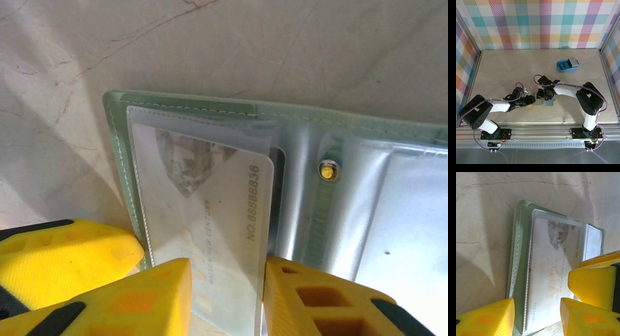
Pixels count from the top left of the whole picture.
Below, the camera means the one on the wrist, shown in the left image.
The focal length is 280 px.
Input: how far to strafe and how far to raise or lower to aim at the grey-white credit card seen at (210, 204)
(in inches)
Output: left: 0.2 and up: 0.8
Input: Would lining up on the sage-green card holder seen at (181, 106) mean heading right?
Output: no
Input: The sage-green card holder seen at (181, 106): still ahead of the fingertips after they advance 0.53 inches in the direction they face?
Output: yes
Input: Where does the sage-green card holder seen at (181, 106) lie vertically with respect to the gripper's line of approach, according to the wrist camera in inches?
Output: up: 1.9
